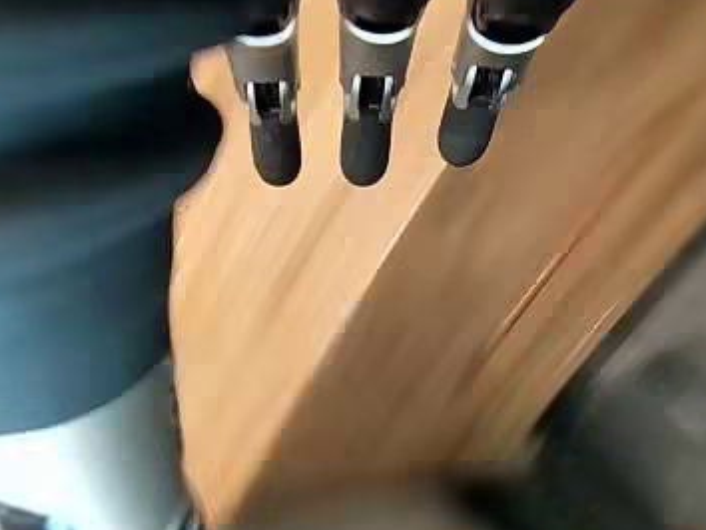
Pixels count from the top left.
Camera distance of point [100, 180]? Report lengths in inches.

2.7 inches

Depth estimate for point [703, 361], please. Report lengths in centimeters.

60.8 centimeters

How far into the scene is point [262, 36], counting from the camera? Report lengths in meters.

0.121 meters

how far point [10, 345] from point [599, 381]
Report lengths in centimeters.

66.5 centimeters

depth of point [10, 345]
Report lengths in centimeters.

9.4 centimeters

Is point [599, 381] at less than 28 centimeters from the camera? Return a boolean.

False

